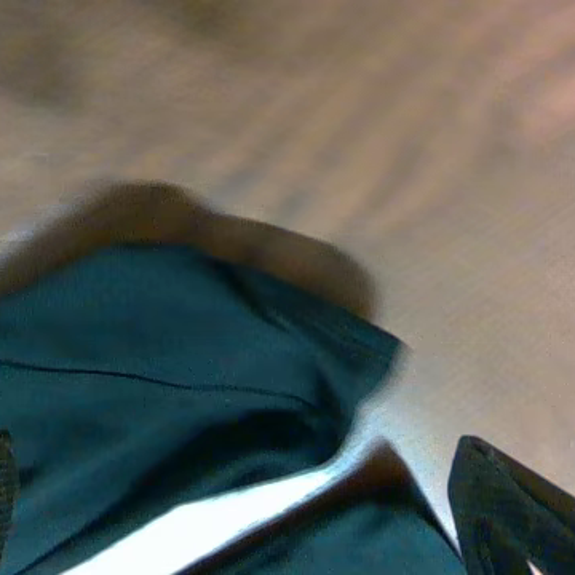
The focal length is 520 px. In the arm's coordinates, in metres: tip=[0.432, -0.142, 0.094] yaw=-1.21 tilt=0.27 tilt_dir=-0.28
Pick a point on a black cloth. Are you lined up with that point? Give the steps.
Black cloth: at (171, 377)
Going straight down, the gripper lands at: (190, 320)
Error right in the picture ≈ -0.008 m
Error up in the picture ≈ -0.023 m
Picture right, in the arm's axes = (cos(yaw), sin(yaw)) = (cos(-1.21), sin(-1.21)) = (0.353, -0.936)
Picture up, in the arm's axes = (-sin(yaw), cos(yaw)) = (0.936, 0.353)
Move = error right * picture right + error up * picture up = -0.008 * (0.353, -0.936) + (-0.023) * (0.936, 0.353) = (-0.024, -0.001) m
Goal = tip + move = (0.432, -0.142) + (-0.024, -0.001) = (0.408, -0.143) m
Length of the move = sqrt((-0.024)^2 + (-0.001)^2) = 0.024 m
Lined up (within 0.02 m)? 0.024 >= 0.02, so no
